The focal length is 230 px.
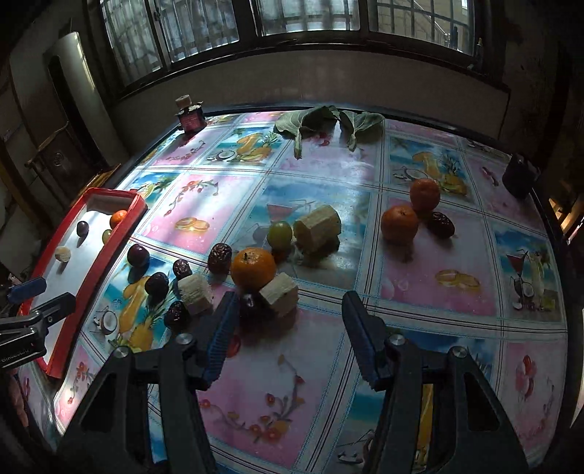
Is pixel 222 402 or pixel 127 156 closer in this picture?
pixel 222 402

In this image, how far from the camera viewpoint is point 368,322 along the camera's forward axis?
8.6 centimetres

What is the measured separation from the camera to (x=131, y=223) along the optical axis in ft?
0.843

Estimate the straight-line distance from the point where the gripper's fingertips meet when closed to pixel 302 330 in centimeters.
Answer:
4.7

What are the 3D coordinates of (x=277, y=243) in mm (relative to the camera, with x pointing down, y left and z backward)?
(3, 11, -200)

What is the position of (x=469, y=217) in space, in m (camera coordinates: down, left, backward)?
(-0.027, -0.214, -0.203)

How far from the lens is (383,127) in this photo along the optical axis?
1.099 feet

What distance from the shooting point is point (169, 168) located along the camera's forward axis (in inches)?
13.66

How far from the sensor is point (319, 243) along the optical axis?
19.2 centimetres

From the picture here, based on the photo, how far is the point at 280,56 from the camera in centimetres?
81.1

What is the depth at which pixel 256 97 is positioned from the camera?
1.030m

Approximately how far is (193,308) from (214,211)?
0.131 m

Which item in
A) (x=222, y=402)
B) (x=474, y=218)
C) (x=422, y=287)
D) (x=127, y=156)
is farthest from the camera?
(x=127, y=156)

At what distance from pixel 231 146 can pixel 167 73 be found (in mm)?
1402

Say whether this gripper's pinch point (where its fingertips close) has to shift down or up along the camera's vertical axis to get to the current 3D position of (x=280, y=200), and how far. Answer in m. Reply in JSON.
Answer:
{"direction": "up", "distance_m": 0.082}

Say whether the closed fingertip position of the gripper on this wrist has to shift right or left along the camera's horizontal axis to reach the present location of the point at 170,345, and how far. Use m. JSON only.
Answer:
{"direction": "left", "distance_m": 0.045}

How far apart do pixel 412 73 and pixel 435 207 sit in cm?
96.0

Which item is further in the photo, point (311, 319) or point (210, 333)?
point (311, 319)

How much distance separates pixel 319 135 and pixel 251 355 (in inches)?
12.78

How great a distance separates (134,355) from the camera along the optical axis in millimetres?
63

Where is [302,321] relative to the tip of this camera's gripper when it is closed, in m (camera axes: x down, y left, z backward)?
(0.027, -0.009, -0.037)

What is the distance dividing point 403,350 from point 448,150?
36.6cm

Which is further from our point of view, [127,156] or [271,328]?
[127,156]

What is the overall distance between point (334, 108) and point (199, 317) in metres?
0.416

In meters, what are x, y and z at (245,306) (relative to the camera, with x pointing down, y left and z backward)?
(0.049, 0.032, -0.157)

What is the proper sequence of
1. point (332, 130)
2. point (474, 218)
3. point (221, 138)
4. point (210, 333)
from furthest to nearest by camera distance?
point (221, 138) → point (332, 130) → point (474, 218) → point (210, 333)

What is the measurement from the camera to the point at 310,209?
0.238 meters
